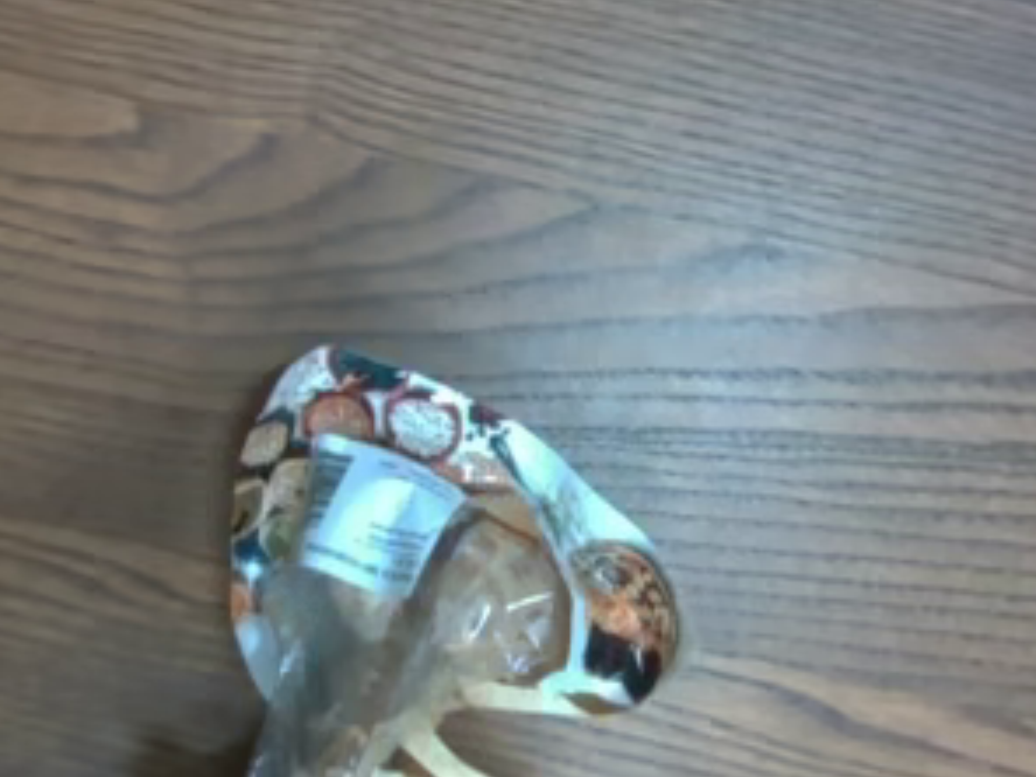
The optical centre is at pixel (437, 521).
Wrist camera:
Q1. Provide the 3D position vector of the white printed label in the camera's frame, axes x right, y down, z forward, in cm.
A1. (-1.4, -0.3, 28.9)

